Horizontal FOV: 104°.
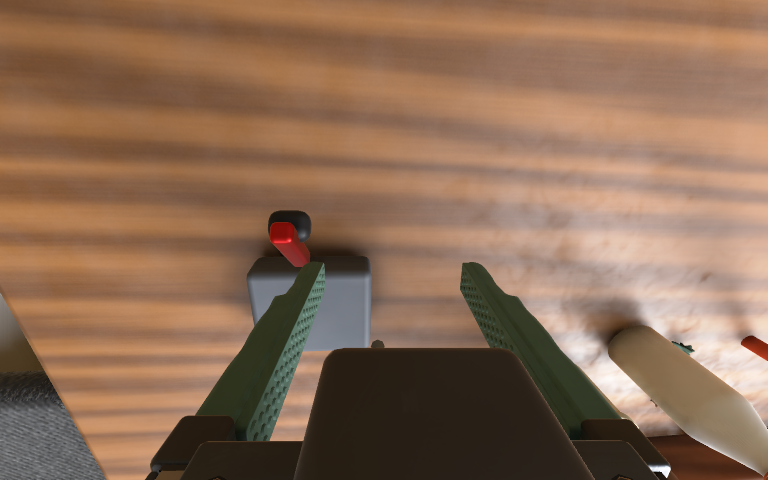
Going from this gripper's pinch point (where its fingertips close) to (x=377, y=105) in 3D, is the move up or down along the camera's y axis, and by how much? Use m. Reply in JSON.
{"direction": "up", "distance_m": 0.141}

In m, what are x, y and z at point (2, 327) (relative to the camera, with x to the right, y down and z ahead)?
(-1.003, 0.230, 0.789)

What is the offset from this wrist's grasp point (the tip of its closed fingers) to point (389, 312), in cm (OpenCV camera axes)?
(0.2, 6.8, 19.6)

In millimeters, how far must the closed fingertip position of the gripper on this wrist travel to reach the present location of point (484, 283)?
50

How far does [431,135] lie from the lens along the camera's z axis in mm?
284

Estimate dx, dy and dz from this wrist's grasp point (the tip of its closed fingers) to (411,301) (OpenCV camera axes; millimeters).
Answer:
(28, 54, 192)

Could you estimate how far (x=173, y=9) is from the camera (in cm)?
22.9

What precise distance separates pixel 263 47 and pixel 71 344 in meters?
0.389

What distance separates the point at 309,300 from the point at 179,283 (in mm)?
271

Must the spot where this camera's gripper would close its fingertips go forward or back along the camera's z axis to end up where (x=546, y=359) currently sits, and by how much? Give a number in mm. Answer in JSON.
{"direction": "back", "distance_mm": 76}

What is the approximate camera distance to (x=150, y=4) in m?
0.227

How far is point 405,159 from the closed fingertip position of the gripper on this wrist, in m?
0.159

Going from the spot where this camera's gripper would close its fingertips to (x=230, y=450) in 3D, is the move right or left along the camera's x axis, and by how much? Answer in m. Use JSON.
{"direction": "left", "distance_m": 0.033}

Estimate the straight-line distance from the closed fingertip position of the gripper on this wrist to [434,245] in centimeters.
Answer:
17.3

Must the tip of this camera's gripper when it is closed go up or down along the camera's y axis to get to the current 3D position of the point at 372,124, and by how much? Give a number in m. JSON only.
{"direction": "up", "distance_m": 0.126}

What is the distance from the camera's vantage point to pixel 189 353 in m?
0.361

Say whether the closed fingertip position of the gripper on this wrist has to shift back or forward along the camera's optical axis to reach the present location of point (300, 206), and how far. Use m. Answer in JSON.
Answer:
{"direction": "forward", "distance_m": 0.133}

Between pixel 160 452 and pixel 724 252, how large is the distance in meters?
0.563

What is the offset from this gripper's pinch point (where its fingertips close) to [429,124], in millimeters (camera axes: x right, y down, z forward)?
(37, -128, 113)

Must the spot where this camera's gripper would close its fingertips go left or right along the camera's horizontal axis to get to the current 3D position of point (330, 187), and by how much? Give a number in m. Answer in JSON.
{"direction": "left", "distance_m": 0.058}
